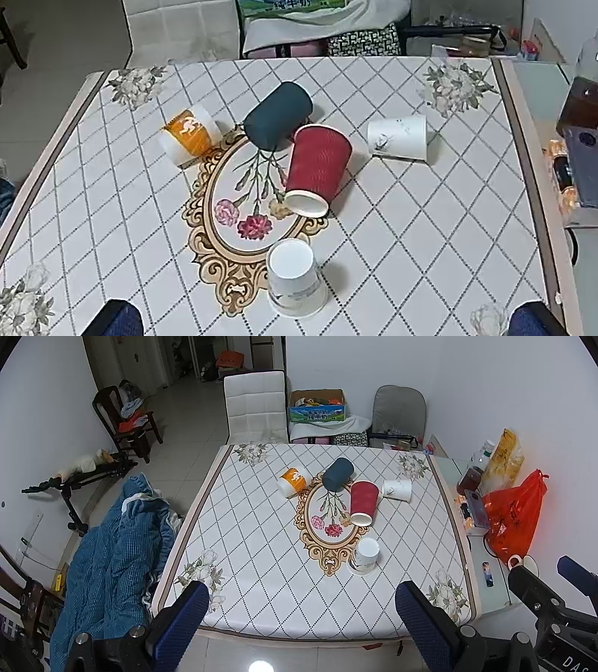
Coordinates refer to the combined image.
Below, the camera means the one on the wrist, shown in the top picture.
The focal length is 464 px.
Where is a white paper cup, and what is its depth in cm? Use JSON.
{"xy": [400, 137], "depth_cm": 73.8}
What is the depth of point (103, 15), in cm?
274.1
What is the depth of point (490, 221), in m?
0.665
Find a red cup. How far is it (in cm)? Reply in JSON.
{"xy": [317, 168], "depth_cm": 67.4}
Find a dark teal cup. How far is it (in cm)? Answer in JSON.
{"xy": [276, 115], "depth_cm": 74.6}
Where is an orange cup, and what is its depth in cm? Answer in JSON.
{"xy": [189, 133], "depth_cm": 75.0}
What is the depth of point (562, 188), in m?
0.640
